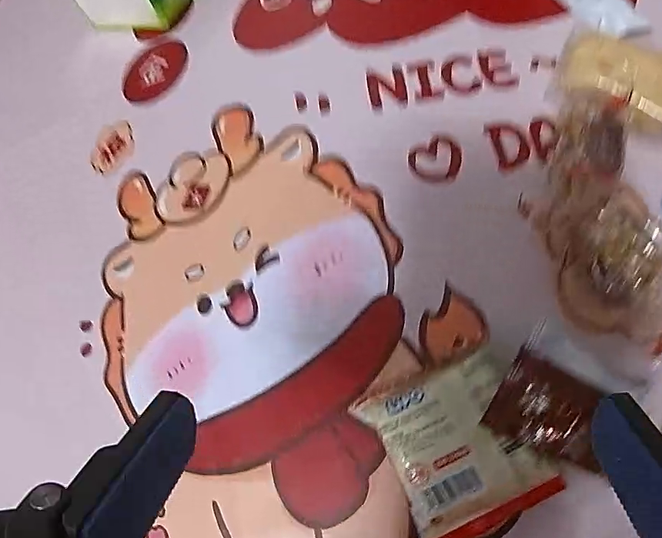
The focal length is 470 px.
the dark red packet at (539, 412) z-depth (m)	0.182
point (418, 426)/point (109, 265) closer to camera	point (418, 426)
lens-to-white barcode packet at (454, 458) distance (m)	0.188
lens-to-point (514, 92) distance (m)	0.257
sensor-to-point (347, 456) distance (m)	0.212
farther item, point (406, 422) vs point (78, 121)	point (78, 121)
the dark red packet at (539, 412) / the white barcode packet at (454, 458) distance (m)	0.042
